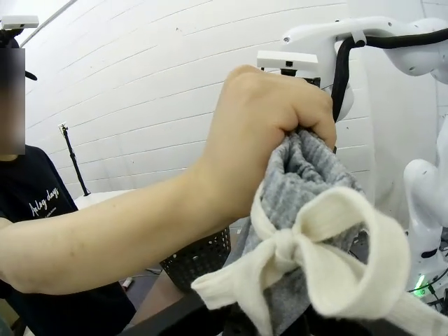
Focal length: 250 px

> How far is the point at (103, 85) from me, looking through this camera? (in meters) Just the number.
1.92
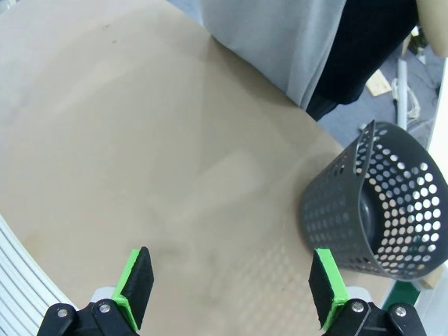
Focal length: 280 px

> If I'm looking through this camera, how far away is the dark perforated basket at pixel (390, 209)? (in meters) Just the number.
0.51
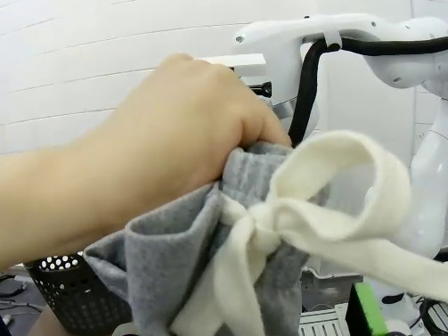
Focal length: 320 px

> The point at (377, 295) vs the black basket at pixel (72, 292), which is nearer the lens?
black basket at pixel (72, 292)
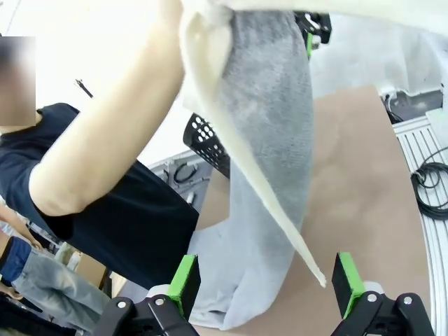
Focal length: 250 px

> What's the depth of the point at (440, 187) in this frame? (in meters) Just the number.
0.49
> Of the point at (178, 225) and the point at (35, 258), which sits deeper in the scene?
point at (35, 258)
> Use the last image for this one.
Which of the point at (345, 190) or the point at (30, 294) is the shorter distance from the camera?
point at (345, 190)
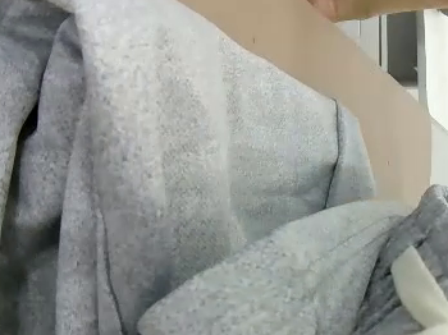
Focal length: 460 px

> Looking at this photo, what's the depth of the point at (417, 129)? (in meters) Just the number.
0.58
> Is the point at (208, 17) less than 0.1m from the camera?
no
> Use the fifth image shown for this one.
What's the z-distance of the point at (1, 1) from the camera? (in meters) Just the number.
0.11
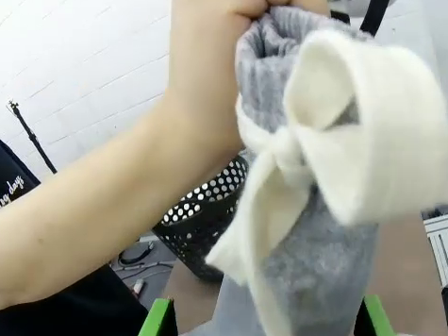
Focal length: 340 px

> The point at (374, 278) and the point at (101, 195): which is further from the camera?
point at (374, 278)
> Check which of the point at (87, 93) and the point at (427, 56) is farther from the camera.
point at (87, 93)
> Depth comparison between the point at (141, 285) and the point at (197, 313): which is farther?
point at (141, 285)
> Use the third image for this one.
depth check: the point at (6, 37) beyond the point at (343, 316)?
yes
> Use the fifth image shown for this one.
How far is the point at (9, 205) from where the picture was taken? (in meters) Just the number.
0.12
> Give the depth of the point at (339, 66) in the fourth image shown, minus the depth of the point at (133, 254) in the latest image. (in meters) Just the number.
-0.89
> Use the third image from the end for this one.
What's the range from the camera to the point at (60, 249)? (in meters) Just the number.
2.44
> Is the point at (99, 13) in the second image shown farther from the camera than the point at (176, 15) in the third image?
no
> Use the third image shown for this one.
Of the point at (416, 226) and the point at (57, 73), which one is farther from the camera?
point at (57, 73)
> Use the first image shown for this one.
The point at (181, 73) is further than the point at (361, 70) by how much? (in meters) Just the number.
0.37
